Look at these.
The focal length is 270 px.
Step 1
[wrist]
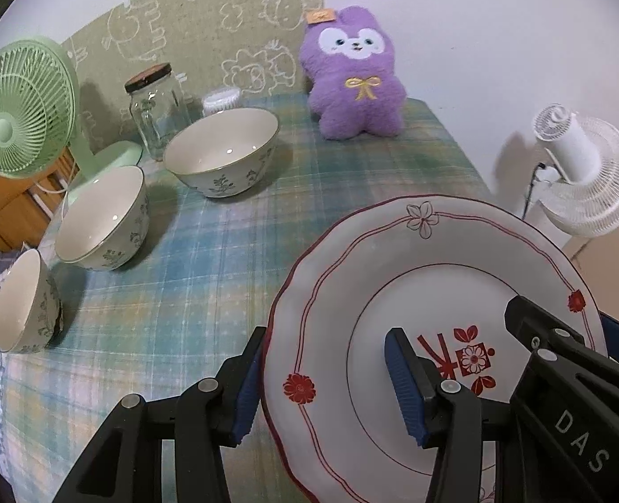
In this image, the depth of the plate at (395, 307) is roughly 131 millimeters.
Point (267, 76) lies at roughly 398 millimeters from the camera.
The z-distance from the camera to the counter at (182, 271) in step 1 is 244 millimeters.
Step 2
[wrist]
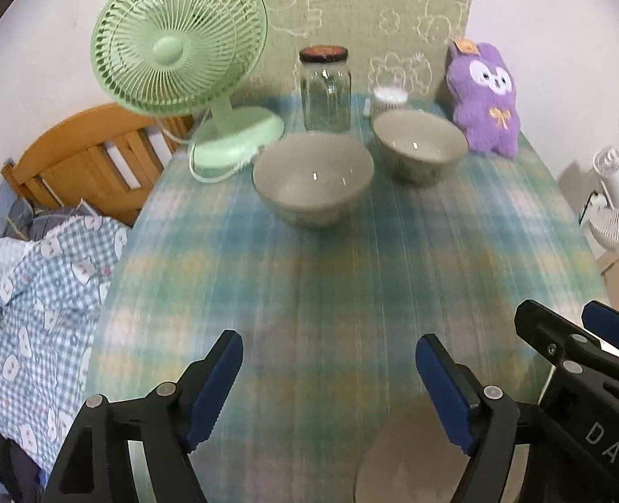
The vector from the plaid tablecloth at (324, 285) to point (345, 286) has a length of 21 millimeters.
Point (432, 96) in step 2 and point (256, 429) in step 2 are 609 millimeters apart.
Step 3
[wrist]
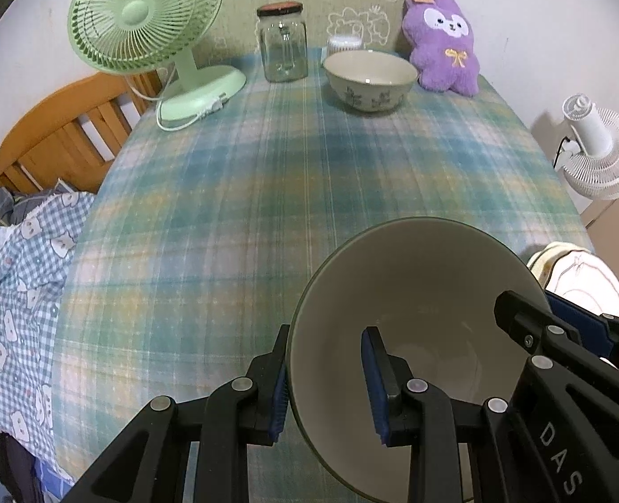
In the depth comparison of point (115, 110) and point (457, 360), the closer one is point (457, 360).
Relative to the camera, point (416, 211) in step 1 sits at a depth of 138 millimeters.
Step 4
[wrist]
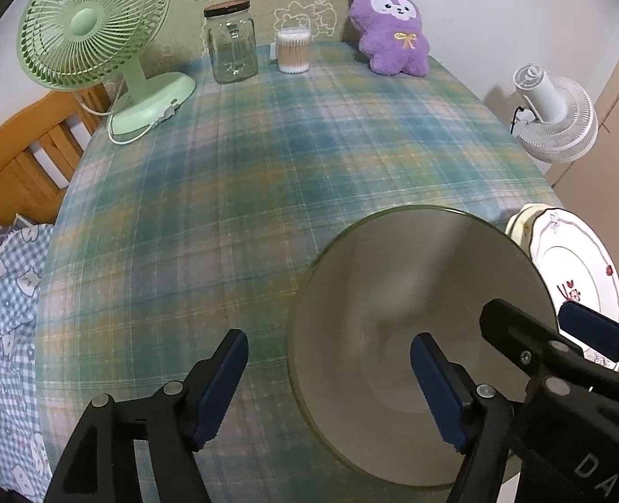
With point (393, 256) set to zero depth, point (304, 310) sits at -27 millimeters.
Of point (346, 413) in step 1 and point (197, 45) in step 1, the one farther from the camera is point (197, 45) in step 1.
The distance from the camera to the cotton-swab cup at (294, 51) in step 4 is 351 millimeters.
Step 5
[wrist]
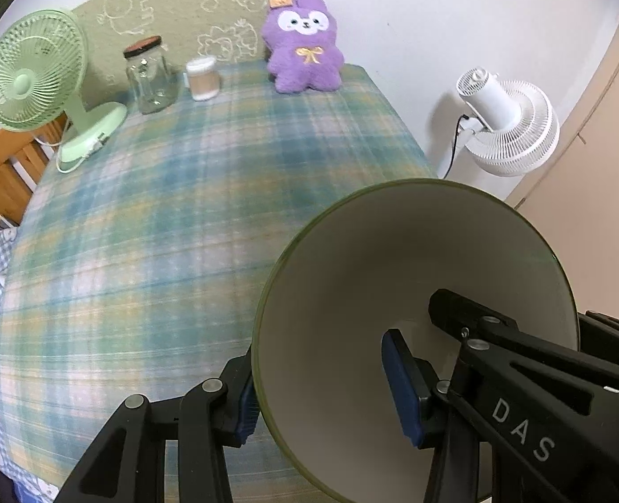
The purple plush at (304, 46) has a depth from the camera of 367 millimeters.
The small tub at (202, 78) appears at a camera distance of 374 millimeters.
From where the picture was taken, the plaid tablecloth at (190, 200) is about 299 millimeters away.
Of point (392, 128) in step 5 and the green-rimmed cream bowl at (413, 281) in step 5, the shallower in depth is the green-rimmed cream bowl at (413, 281) in step 5.
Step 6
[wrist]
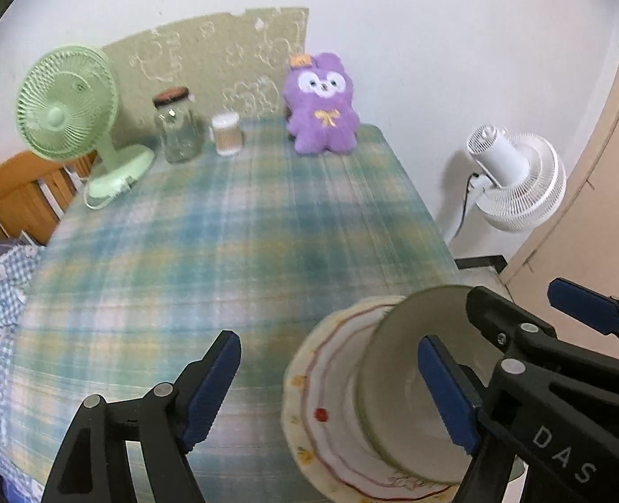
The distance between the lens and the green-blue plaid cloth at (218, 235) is 362 millimeters.
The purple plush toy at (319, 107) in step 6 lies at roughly 444 millimeters from the camera.
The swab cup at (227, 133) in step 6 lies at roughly 454 millimeters from the camera.
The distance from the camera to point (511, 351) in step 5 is 57 millimeters.
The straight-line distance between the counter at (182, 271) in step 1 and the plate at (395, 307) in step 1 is 201 millimeters.
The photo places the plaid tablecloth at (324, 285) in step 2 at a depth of 270 millimeters.
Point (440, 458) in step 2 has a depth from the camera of 160 millimeters.
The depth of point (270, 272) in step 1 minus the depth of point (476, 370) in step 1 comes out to 127 millimeters.
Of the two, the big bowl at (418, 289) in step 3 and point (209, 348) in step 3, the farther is point (209, 348) in step 3.
